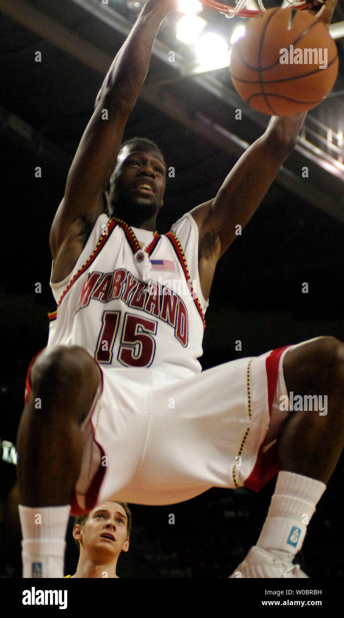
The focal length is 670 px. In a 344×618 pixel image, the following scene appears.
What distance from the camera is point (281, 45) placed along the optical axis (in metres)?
2.10

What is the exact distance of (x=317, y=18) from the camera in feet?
7.23

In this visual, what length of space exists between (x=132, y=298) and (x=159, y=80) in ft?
11.3

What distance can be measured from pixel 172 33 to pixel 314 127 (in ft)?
5.34

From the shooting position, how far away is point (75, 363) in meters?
1.43

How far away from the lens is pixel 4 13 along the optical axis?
423 centimetres

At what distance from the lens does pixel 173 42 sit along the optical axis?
4.73 m

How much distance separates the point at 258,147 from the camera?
2367 mm

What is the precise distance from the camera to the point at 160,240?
2.24 m

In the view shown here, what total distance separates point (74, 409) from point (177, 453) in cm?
35

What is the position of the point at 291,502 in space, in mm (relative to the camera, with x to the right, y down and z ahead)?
(276, 447, 1551)

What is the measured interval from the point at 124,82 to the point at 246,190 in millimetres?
551

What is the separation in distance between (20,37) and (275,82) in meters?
3.17

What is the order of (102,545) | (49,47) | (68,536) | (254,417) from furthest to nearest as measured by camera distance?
(68,536)
(49,47)
(102,545)
(254,417)

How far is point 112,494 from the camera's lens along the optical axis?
5.41ft

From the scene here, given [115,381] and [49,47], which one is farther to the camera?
[49,47]

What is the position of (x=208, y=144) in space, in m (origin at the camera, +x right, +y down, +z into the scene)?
(0.32, -1.44, 5.86)

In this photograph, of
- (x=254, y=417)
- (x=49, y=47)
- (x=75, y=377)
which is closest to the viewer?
(x=75, y=377)

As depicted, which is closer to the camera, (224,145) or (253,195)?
(253,195)

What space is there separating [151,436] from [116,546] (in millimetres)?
1342

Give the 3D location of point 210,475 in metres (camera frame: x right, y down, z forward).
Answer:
(0.10, 0.42, 1.68)

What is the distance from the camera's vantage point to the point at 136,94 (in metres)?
2.23

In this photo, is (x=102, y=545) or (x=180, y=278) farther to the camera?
(x=102, y=545)
